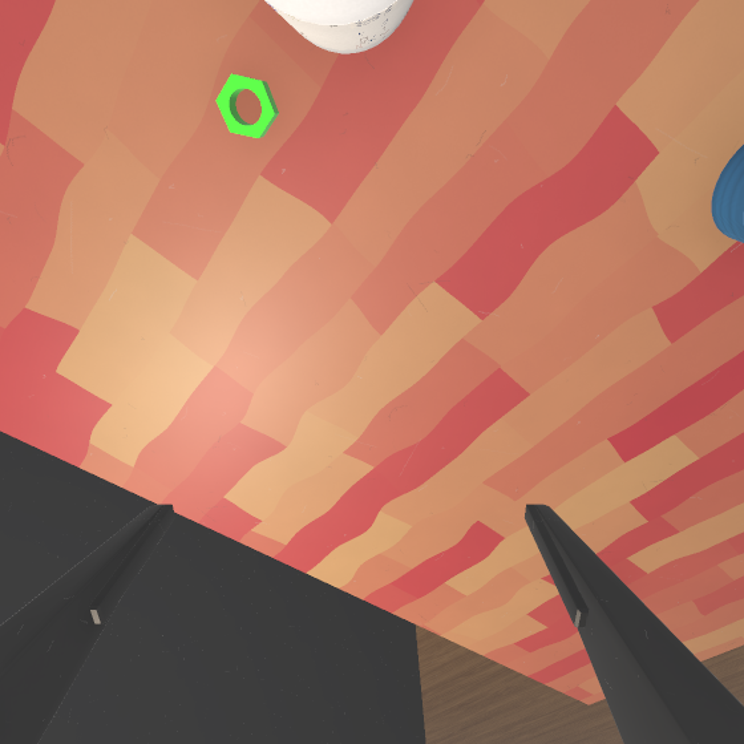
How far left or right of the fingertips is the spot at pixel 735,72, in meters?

The lateral offset of the spot at pixel 735,72 from the gripper fingertips is 0.146 m right.

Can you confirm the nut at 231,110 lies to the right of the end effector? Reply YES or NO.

NO.

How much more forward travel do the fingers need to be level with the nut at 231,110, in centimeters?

The approach-axis offset between the TCP and the nut at 231,110 is 9.6 cm.

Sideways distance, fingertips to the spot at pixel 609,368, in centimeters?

The left-right offset of the spot at pixel 609,368 with respect to the end effector is 13.6 cm right.

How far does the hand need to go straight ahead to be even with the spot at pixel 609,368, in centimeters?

The forward distance from the fingertips along the gripper's axis to the spot at pixel 609,368 is 13.5 cm.

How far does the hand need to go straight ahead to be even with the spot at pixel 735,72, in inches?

Along the tool axis, the spot at pixel 735,72 sits beyond the tool tip by 4.2 in.

